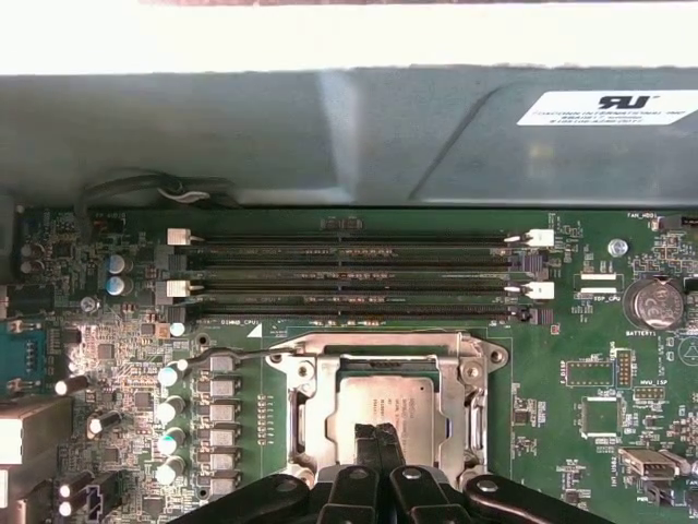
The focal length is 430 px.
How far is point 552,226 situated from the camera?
18.5 centimetres

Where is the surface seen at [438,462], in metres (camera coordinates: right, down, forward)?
(0.037, 0.080, 0.177)

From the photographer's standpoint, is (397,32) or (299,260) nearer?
(397,32)

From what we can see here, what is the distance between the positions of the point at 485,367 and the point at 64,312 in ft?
0.601

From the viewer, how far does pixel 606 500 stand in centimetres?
18.3

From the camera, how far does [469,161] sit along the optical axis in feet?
0.376

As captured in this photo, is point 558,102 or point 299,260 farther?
point 299,260

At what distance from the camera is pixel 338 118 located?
0.088 metres

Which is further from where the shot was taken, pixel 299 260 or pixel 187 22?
pixel 299 260

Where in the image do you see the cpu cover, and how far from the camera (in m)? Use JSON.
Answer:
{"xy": [309, 409], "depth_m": 0.178}

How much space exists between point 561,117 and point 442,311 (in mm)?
111

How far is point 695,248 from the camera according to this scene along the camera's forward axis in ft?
0.603

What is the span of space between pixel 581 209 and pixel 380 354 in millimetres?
105

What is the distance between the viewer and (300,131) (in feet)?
0.328

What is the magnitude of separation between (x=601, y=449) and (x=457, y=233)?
0.112 m

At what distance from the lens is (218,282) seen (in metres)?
0.184

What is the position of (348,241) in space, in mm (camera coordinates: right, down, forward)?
(0, -11, 184)

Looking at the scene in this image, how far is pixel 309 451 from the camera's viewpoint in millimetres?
178
